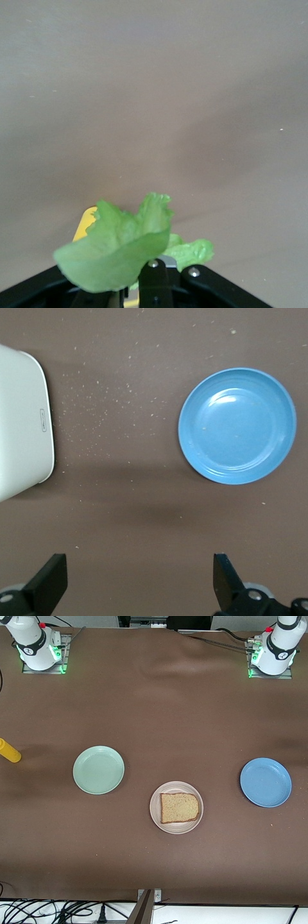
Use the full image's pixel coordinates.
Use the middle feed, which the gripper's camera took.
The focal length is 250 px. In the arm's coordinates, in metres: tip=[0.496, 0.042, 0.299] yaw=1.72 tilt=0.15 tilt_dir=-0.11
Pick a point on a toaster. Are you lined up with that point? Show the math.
Toaster: at (1, 424)
Where the gripper would land: (157, 460)
Gap right in the image ≈ -0.187 m
Gap up in the image ≈ 0.081 m
Image right, in the arm's axes = (cos(yaw), sin(yaw)) = (cos(1.72), sin(1.72)) = (-0.149, 0.989)
Image up, in the arm's axes = (-sin(yaw), cos(yaw)) = (-0.989, -0.149)
Move = gap right × image right + gap up × image up = -0.187 × (-0.149, 0.989) + 0.081 × (-0.989, -0.149) = (-0.052, -0.197) m
New position = tip + move = (0.496, 0.042) + (-0.052, -0.197) = (0.444, -0.155) m
Length of the move = √((-0.052)² + (-0.197)²) = 0.204 m
Lined up (within 0.02 m)? 0.204 ≥ 0.02, so no
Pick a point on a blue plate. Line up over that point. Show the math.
Blue plate: at (238, 425)
Where the gripper would land: (157, 460)
Gap right in the image ≈ 0.145 m
Gap up in the image ≈ 0.061 m
Image right, in the arm's axes = (cos(yaw), sin(yaw)) = (cos(1.72), sin(1.72)) = (-0.149, 0.989)
Image up, in the arm's axes = (-sin(yaw), cos(yaw)) = (-0.989, -0.149)
Move = gap right × image right + gap up × image up = 0.145 × (-0.149, 0.989) + 0.061 × (-0.989, -0.149) = (-0.082, 0.134) m
New position = tip + move = (0.496, 0.042) + (-0.082, 0.134) = (0.414, 0.176) m
Length of the move = √((-0.082)² + 0.134²) = 0.157 m
Already lined up (within 0.02 m)? 0.157 ≥ 0.02, so no
